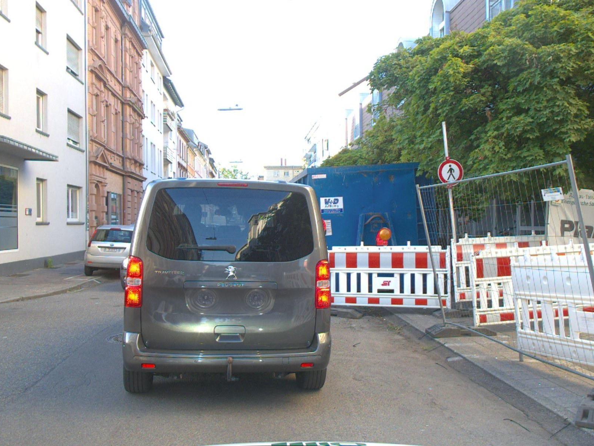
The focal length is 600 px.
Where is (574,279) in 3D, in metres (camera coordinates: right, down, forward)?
(2.69, 0.52, 5.87)

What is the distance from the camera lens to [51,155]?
20936mm

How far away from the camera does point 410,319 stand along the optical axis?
9693 millimetres

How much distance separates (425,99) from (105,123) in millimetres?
21362

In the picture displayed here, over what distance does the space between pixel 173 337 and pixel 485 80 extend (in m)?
7.35

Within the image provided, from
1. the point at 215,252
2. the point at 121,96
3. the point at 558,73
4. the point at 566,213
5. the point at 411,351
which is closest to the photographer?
the point at 215,252

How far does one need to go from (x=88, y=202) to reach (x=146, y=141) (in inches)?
621

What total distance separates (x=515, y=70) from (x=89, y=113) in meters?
20.6

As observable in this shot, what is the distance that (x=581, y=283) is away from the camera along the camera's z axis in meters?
5.73

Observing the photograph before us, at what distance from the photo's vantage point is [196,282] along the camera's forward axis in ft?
16.1

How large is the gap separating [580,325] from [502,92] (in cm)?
629

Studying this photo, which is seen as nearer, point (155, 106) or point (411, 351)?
point (411, 351)

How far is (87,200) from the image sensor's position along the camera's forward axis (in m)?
25.4

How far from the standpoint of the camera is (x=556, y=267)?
239 inches

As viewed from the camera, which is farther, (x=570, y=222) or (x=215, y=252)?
(x=570, y=222)

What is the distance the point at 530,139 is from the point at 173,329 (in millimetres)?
7054

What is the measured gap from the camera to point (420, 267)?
10007mm

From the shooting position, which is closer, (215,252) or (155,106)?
(215,252)

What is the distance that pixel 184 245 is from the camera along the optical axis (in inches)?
198

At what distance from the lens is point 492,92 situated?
12.1 metres

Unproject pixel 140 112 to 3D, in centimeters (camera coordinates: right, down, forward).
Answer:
(-937, -633, 3581)

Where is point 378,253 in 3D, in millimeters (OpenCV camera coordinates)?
(1396, 495, 10243)

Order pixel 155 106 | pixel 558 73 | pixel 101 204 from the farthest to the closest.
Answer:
pixel 155 106, pixel 101 204, pixel 558 73
